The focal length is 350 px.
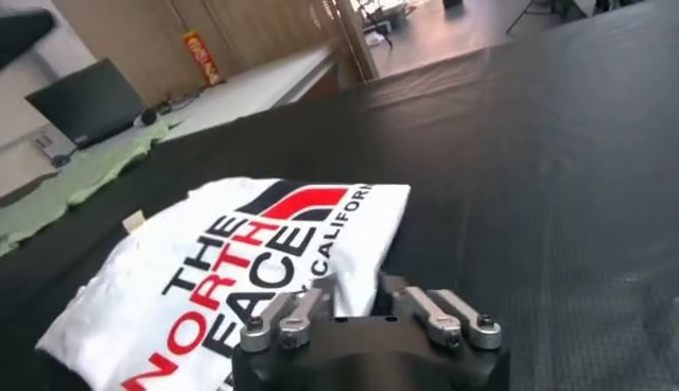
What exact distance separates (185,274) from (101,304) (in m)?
0.073

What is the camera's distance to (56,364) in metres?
0.308

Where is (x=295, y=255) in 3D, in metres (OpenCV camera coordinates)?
(-0.033, 0.038, 0.249)

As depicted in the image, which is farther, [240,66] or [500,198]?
[240,66]

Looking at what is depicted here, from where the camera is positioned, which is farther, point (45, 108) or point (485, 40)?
point (485, 40)

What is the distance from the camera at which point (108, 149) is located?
1157 mm

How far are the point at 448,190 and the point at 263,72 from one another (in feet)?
3.365

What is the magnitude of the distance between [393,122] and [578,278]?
0.917ft

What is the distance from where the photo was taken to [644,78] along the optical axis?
0.285 meters

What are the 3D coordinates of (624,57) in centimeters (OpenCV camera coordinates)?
(26.1, -13.2, 32.0)

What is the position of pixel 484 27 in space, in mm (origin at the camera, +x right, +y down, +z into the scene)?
(1360, -1657, 3302)

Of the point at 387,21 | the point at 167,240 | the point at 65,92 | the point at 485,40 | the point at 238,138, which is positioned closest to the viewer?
the point at 167,240

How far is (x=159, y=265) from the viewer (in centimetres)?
29.5

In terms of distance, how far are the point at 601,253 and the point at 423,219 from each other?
0.111 meters

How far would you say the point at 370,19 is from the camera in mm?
5157

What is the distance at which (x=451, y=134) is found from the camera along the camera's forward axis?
0.343 m

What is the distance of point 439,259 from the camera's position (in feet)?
0.745

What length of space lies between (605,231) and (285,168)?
1.107 ft

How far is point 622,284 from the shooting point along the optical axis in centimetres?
16.9

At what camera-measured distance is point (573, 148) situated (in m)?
0.256

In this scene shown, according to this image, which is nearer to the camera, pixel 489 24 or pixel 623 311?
pixel 623 311

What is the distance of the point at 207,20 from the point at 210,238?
4.734ft

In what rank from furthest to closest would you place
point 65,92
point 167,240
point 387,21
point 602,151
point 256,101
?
point 387,21
point 65,92
point 256,101
point 167,240
point 602,151
